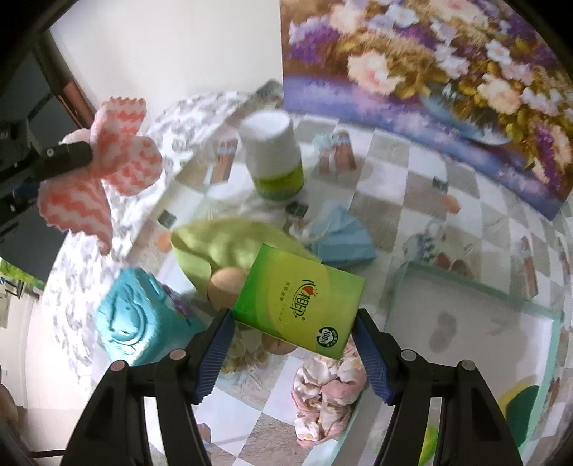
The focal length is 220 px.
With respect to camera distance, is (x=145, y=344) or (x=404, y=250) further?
(x=404, y=250)

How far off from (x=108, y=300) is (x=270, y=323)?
0.494 feet

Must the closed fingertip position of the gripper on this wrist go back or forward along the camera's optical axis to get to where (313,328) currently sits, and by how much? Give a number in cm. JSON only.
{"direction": "back", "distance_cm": 3.0}

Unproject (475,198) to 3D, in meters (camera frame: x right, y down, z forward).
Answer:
(0.264, -0.077, 0.225)

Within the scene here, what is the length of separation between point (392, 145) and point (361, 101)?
0.284 ft

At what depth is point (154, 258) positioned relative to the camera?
0.24 meters

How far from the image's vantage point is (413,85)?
211 mm

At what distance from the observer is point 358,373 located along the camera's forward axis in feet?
0.49

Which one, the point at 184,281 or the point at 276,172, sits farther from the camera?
the point at 184,281

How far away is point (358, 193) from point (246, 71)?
40.3cm

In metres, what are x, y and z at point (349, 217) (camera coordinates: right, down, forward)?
(0.058, -0.034, 0.210)

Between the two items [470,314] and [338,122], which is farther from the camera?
[338,122]

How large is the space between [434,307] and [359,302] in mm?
139

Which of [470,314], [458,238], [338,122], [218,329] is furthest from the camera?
[338,122]

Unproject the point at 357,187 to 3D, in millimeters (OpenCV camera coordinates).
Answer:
(83, -80, 254)

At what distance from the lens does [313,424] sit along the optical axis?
0.462ft

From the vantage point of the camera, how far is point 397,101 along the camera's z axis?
245mm

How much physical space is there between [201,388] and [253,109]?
0.42 meters

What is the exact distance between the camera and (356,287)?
107 millimetres

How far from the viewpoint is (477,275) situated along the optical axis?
0.617 ft

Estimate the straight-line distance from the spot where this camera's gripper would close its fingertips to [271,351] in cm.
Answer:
8.8

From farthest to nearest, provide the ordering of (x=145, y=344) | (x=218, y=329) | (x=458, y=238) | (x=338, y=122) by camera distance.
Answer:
(x=338, y=122) → (x=458, y=238) → (x=145, y=344) → (x=218, y=329)

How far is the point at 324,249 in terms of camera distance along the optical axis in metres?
0.17

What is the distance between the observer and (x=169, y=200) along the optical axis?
10.44 inches

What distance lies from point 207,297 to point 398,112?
0.36m

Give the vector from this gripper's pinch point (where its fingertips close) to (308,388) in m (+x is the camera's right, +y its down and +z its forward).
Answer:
(0.014, 0.079, 0.032)

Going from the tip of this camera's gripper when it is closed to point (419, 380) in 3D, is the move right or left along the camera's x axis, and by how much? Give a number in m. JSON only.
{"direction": "right", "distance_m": 0.043}
